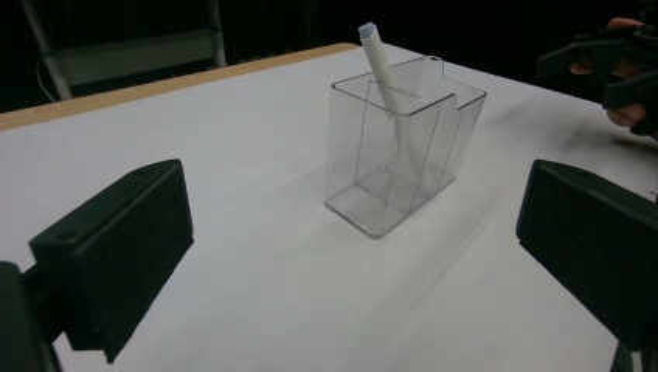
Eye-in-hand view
Say the depth of the spot at [180, 45].
[A] 39.3 inches
[B] 13.2 inches
[C] 22.8 inches
[D] 67.7 inches
D

I want to know how far the spot at [529, 323] is from the spot at [536, 199].
[A] 0.9 inches
[B] 3.4 inches
[C] 6.4 inches
[D] 1.7 inches
C

Okay, the spot at [280, 275] versus the spot at [536, 199]: which one's closer to the camera?
[A] the spot at [536, 199]
[B] the spot at [280, 275]
A

